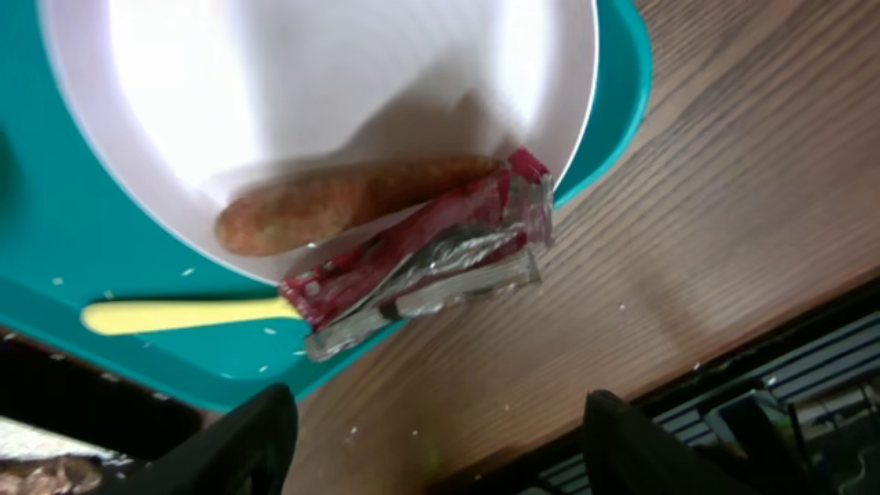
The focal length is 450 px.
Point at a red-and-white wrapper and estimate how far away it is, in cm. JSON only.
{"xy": [450, 256], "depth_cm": 15.6}
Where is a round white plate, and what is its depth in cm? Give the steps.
Position in the image: (230, 94)
Edge pixels: (90, 141), (578, 141)
Span in pixels = 578 - 90 = 488 px
Physical span ≈ 18.1 cm
Depth = focal length * physical span / span in pixels = 450 * 18.1 / 488 = 16.7 cm
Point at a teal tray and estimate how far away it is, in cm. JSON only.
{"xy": [84, 246], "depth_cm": 21.1}
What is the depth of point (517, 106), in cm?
18.3
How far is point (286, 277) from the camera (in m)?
0.206
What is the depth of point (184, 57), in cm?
16.0
